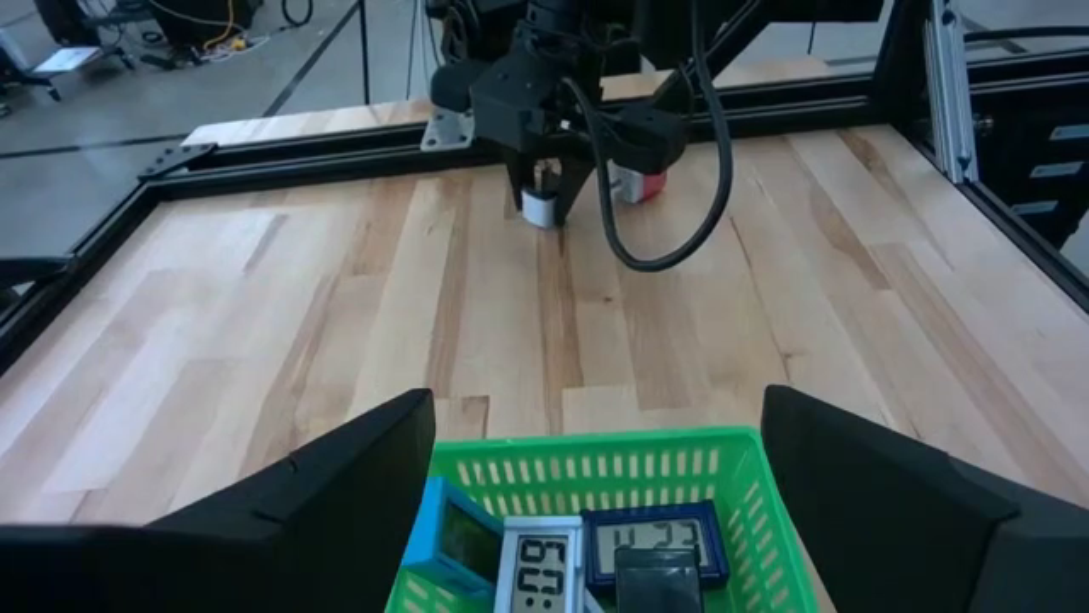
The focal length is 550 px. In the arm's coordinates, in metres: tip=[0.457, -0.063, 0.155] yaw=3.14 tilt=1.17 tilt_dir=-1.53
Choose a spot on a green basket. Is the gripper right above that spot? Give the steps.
Green basket: at (586, 469)
Where the gripper would land: below the picture
Gap right in the picture ≈ -0.008 m
Gap up in the picture ≈ 0.065 m
Picture right, in the arm's axes = (cos(yaw), sin(yaw)) = (cos(3.14), sin(3.14)) = (-1.000, 0.002)
Picture up, in the arm's axes = (-sin(yaw), cos(yaw)) = (-0.002, -1.000)
Move = gap right × picture right + gap up × picture up = -0.008 × (-1.000, 0.002) + 0.065 × (-0.002, -1.000) = (0.008, -0.065) m
Target = tip + move = (0.457, -0.063) + (0.008, -0.065) = (0.465, -0.128) m
Distance to move = √(0.008² + (-0.065)²) = 0.065 m
Lined up (within 0.02 m)? 0.065 ≥ 0.02, so no
